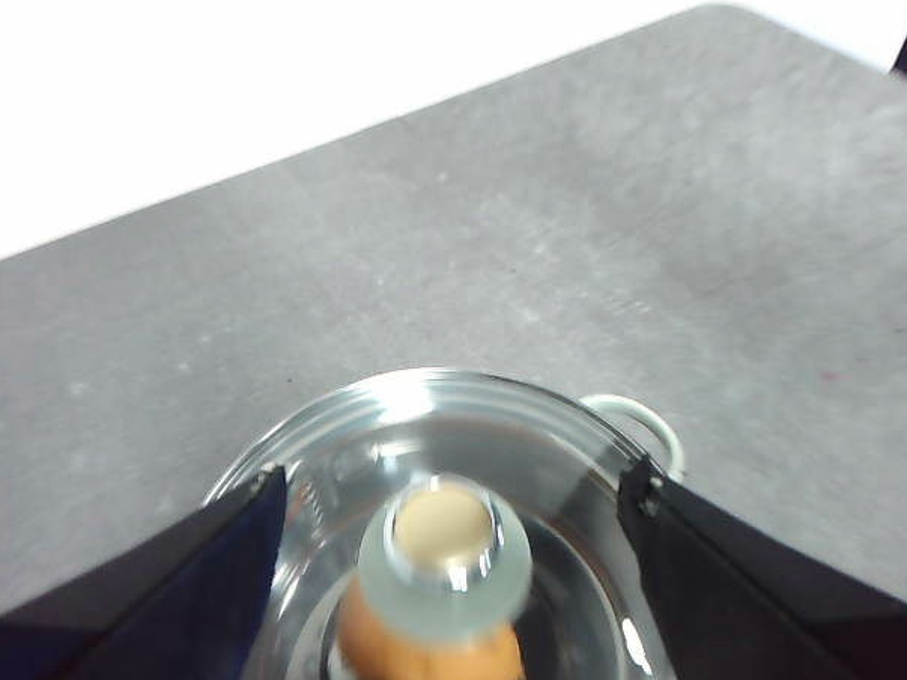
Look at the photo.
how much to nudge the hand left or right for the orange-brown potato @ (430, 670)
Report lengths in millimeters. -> Left by 11 millimeters.
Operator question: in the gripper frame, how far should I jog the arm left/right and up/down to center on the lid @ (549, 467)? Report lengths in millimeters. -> Right by 52 millimeters and down by 122 millimeters.
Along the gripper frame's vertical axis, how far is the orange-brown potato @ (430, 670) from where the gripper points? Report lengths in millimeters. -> Down by 178 millimeters.
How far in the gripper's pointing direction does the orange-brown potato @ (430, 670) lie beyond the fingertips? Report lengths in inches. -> 5 inches.
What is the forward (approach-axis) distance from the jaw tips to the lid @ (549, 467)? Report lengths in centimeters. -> 21 centimeters.
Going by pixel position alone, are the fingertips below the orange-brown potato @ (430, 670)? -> No.
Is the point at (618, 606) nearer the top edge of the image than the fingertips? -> No.
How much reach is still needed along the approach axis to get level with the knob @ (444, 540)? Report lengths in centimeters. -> 10 centimeters.
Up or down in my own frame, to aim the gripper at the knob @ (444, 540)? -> Down.
